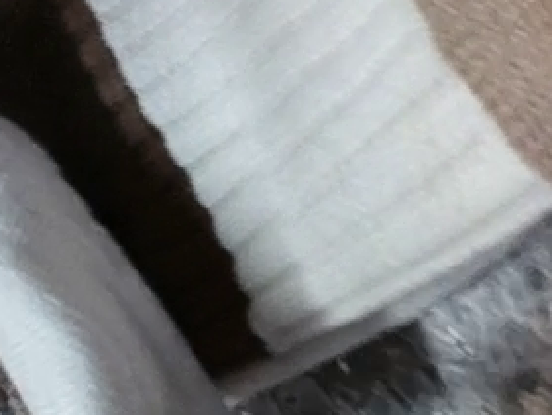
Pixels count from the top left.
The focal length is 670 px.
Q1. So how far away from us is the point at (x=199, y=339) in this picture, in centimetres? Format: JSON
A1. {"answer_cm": 9.7}

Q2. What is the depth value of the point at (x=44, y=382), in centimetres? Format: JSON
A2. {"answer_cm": 7.3}

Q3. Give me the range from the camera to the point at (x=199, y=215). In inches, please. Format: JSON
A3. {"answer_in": 3.7}

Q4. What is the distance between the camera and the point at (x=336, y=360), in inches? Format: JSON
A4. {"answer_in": 3.6}

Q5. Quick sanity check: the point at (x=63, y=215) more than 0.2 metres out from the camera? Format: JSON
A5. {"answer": false}

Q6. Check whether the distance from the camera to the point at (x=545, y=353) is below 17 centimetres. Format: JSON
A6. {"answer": true}

